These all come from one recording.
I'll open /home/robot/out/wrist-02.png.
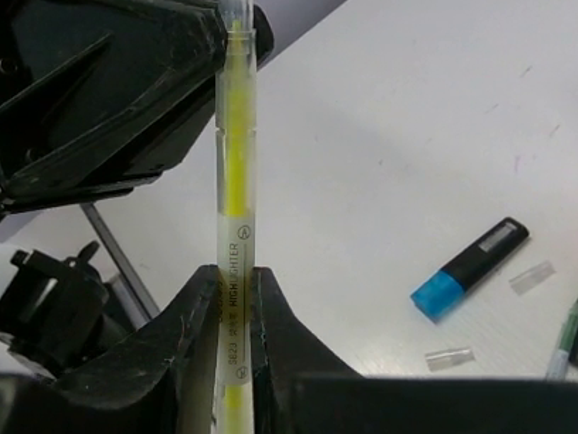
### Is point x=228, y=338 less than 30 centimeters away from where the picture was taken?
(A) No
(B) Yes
(B)

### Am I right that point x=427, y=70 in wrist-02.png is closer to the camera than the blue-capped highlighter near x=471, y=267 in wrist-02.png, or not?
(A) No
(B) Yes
(A)

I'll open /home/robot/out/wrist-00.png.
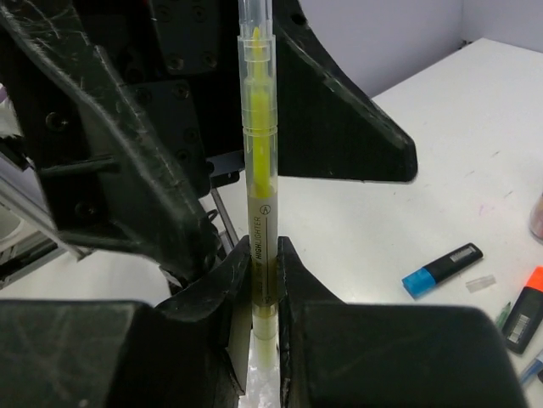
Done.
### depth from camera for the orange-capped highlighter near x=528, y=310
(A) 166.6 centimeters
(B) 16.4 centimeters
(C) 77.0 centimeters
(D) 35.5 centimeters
(D)

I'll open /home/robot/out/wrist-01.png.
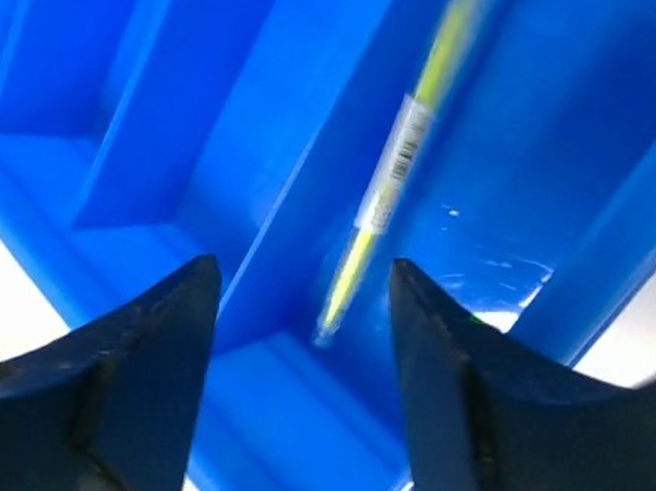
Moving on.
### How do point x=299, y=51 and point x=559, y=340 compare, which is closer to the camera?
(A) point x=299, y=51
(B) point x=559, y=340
(B)

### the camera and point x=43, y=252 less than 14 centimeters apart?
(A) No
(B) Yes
(A)

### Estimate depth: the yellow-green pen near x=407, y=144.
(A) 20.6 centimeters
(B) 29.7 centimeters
(A)

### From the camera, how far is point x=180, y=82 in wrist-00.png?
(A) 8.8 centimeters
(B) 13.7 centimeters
(B)

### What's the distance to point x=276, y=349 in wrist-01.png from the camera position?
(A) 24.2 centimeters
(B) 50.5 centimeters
(A)

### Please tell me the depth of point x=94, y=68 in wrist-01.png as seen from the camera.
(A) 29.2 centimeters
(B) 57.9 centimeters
(A)

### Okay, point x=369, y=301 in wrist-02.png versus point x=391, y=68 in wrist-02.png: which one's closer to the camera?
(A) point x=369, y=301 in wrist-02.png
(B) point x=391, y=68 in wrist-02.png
(A)

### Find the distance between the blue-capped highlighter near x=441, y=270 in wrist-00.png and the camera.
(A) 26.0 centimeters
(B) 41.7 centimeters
(B)

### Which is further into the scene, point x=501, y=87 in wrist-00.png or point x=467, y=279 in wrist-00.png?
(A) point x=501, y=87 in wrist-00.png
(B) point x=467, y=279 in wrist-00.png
(A)

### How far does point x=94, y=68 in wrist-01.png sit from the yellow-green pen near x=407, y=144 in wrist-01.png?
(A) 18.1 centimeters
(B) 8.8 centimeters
(A)

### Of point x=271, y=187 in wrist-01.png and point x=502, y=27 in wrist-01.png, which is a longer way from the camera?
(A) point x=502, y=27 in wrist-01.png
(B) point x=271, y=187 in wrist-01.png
(B)

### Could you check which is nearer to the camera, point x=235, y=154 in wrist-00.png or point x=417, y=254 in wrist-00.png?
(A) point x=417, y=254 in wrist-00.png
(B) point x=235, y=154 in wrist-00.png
(B)

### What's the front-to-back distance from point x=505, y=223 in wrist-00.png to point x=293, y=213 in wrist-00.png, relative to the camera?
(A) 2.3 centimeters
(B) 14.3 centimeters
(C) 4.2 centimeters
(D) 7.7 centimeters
(B)

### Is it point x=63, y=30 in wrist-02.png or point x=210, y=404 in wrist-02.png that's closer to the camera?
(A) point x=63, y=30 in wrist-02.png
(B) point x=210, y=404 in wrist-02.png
(B)

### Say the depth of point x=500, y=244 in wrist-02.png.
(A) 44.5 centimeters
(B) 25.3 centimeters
(A)

